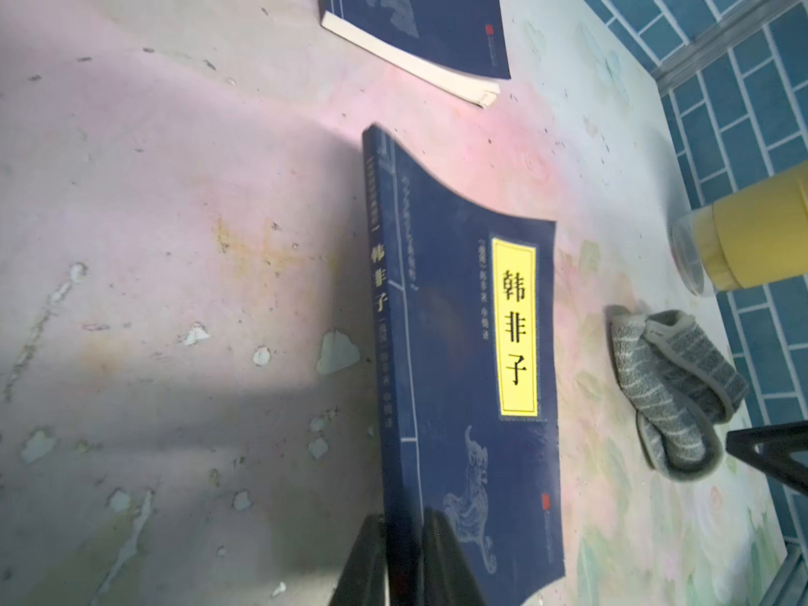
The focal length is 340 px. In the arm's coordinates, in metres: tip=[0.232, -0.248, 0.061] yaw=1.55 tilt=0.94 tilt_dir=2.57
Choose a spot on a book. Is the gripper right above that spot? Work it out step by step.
Book: pixel (440, 39)
Going straight down, the gripper lands at: (332, 491)
Gap right in the image: about 0.050 m
Gap up in the image: about 0.247 m
Image right, in the arm's axes = (cos(yaw), sin(yaw)) = (cos(1.55), sin(1.55)) = (0.021, 1.000)
Image up, in the arm's axes = (-sin(yaw), cos(yaw)) = (-1.000, 0.021)
Move = gap right * image right + gap up * image up = 0.050 * (0.021, 1.000) + 0.247 * (-1.000, 0.021) = (-0.246, 0.055) m
Goal = tip + move = (0.232, -0.248) + (-0.246, 0.055) = (-0.014, -0.193) m
Distance to move = sqrt((-0.246)^2 + 0.055^2) = 0.252 m
Lined up (within 0.02 m)? 0.252 >= 0.02, so no
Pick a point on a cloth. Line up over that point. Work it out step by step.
Cloth: pixel (679, 382)
Going straight down, the gripper lands at: (332, 491)
Gap right in the image: about 0.294 m
Gap up in the image: about 0.058 m
Image right, in the arm's axes = (cos(yaw), sin(yaw)) = (cos(1.55), sin(1.55)) = (0.021, 1.000)
Image up, in the arm's axes = (-sin(yaw), cos(yaw)) = (-1.000, 0.021)
Move = gap right * image right + gap up * image up = 0.294 * (0.021, 1.000) + 0.058 * (-1.000, 0.021) = (-0.052, 0.295) m
Goal = tip + move = (0.232, -0.248) + (-0.052, 0.295) = (0.180, 0.047) m
Distance to move = sqrt((-0.052)^2 + 0.295^2) = 0.300 m
Lined up before the move (within 0.02 m)? 0.300 >= 0.02, so no
